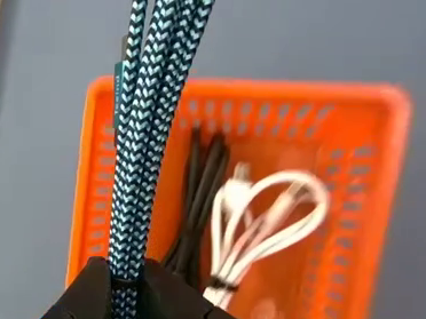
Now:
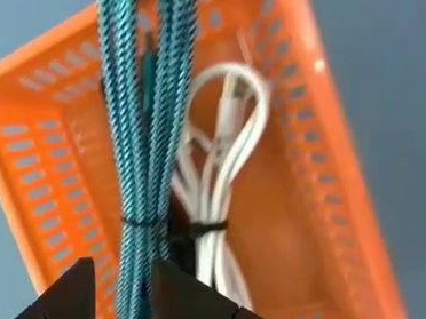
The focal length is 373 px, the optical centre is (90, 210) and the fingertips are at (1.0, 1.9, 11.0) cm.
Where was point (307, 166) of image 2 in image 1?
[325, 272]
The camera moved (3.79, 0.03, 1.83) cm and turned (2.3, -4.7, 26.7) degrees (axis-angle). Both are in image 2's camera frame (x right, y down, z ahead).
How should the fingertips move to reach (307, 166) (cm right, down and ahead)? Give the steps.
Match in image 1: (325, 272)
Lens distortion: small
With the camera's turn undone = (325, 272) rotated by (-2.3, 4.7, -26.7) degrees = (376, 164)
Shift in x = 376 − 307 = 69 px
Pixels from centre = 376 − 90 = 286 px
Depth = (focal length × move right − pixels from centre × move ahead) ÷ shift = (373 × 3.79 − 286 × 1.83) ÷ 69 = (1413.67 − 523.38) ÷ 69 = 890.29 ÷ 69 = 12.9 cm
Right of the camera = (x − centre x) × depth ÷ focal length = (307 − 90) × 12.9 ÷ 373 = 7.5 cm
Down from the camera = (y − centre y) × depth ÷ focal length = (166 − 210) × 12.9 ÷ 373 = -1.5 cm
Offset = (right, down, depth) − fingertips = (7.5, -1.5, 12.9) − (1.0, 1.9, 11.0) = (6.5, -3.4, 1.9) cm
Between the fingers? no
